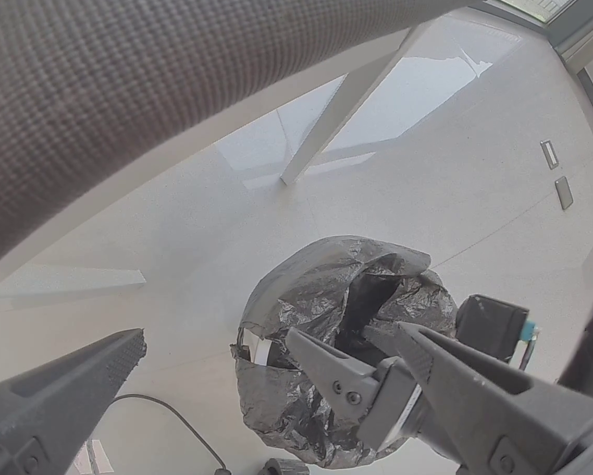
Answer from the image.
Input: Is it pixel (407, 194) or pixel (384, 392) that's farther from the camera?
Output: pixel (407, 194)
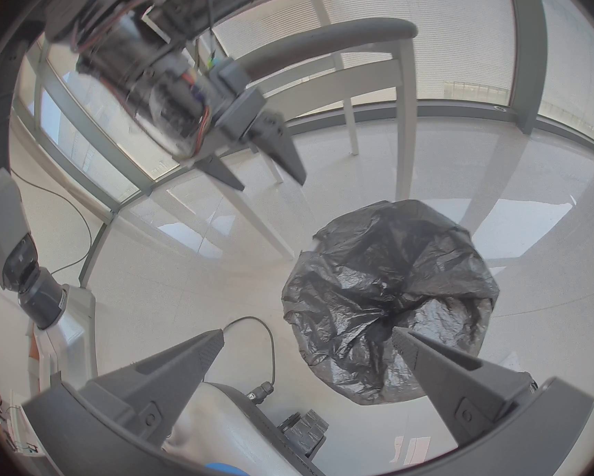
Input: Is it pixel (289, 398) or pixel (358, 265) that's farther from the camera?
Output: pixel (289, 398)
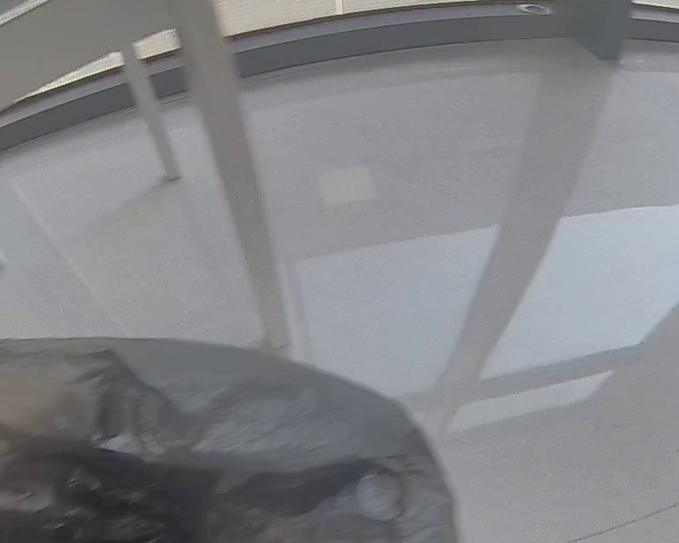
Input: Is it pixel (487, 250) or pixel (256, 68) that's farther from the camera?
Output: pixel (256, 68)
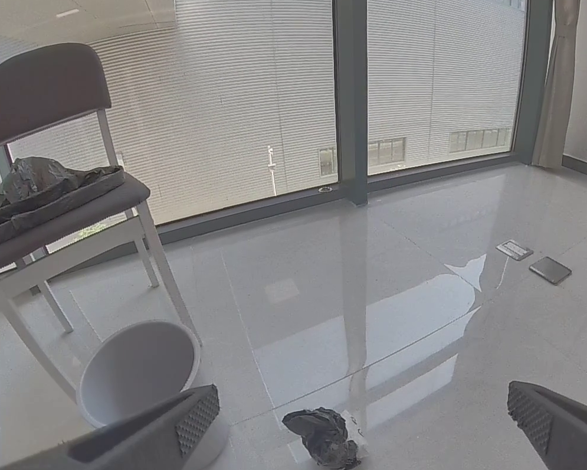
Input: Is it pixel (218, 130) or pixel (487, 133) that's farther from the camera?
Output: pixel (487, 133)
